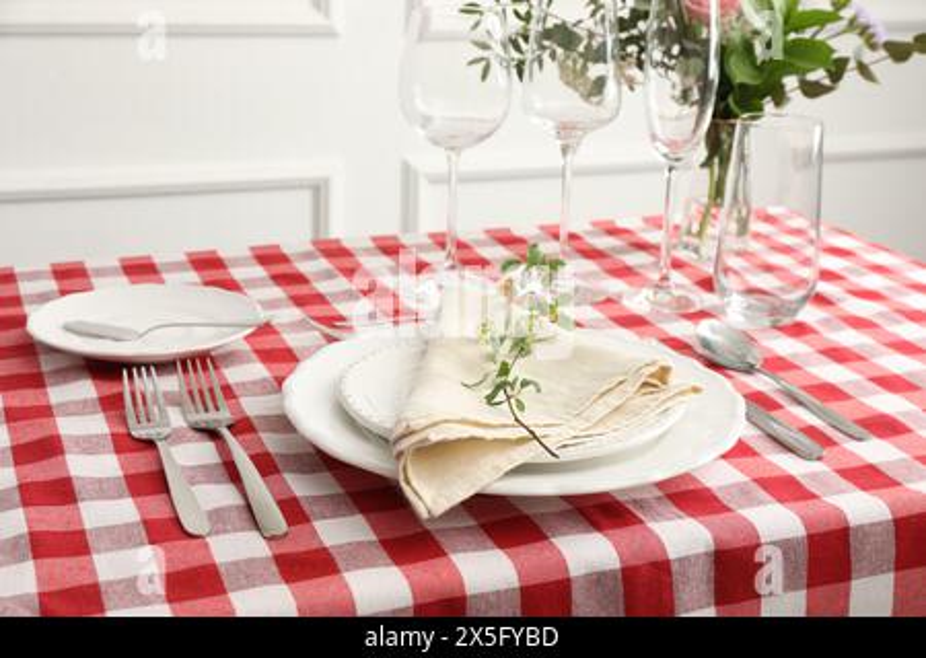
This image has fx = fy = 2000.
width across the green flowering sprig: 56 mm
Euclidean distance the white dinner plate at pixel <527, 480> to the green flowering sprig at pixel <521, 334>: 144 mm
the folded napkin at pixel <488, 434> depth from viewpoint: 1083 mm
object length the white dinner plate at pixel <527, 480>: 261 mm
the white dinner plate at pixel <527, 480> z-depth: 1088 mm
